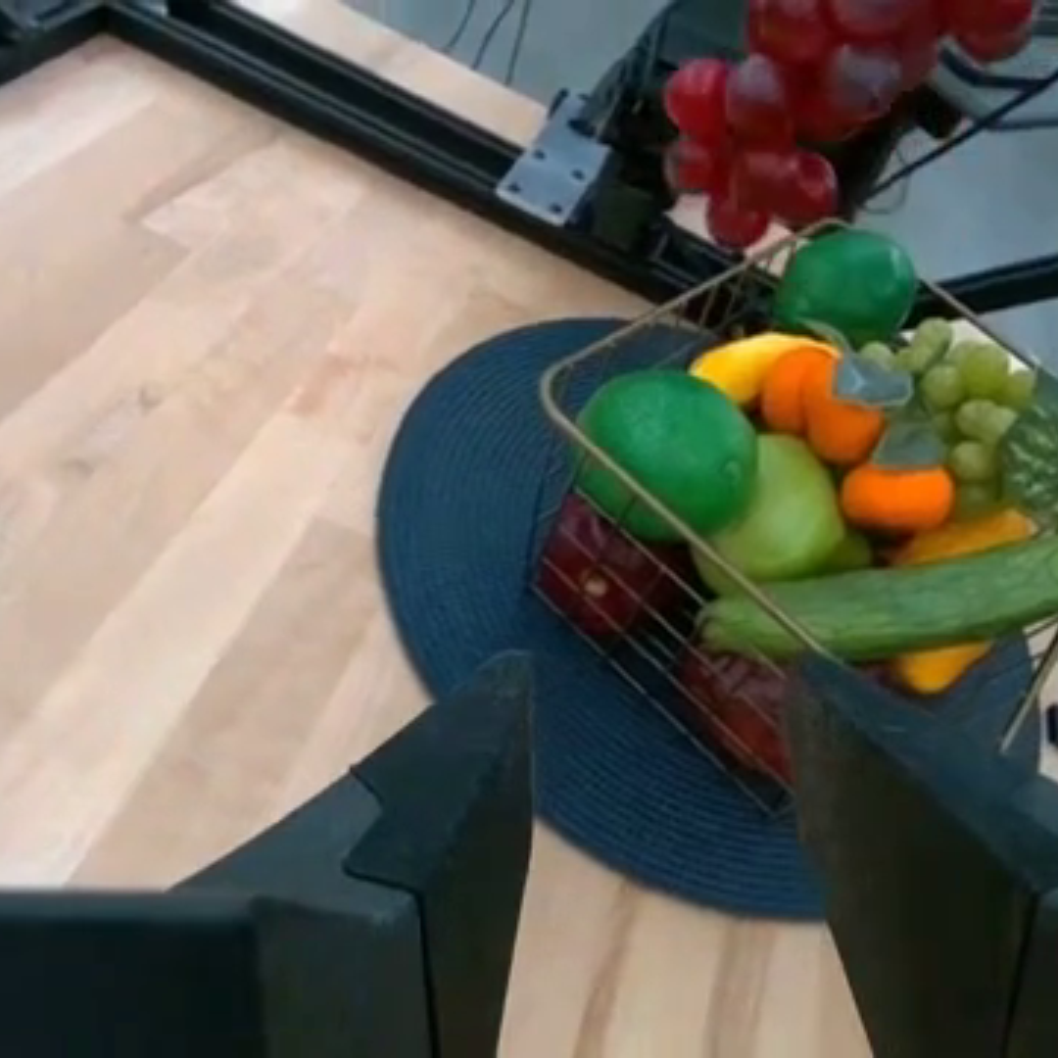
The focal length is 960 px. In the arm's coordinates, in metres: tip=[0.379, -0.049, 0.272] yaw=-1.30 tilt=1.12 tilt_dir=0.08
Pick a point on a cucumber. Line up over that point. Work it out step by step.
Cucumber: at (900, 598)
Going straight down, the gripper lands: below the image
Offset right in the image ≈ 0.178 m
Offset up in the image ≈ 0.169 m
Image right, in the arm's axes = (cos(yaw), sin(yaw)) = (cos(-1.30), sin(-1.30)) = (0.267, -0.964)
Image up, in the arm's axes = (-sin(yaw), cos(yaw)) = (0.964, 0.267)
Move = offset right * image right + offset up * image up = 0.178 * (0.267, -0.964) + 0.169 * (0.964, 0.267) = (0.210, -0.126) m
New position = tip + move = (0.379, -0.049) + (0.210, -0.126) = (0.589, -0.175) m
Length of the move = sqrt(0.210^2 + (-0.126)^2) = 0.245 m
Lined up before moving (within 0.02 m)? 0.245 >= 0.02, so no
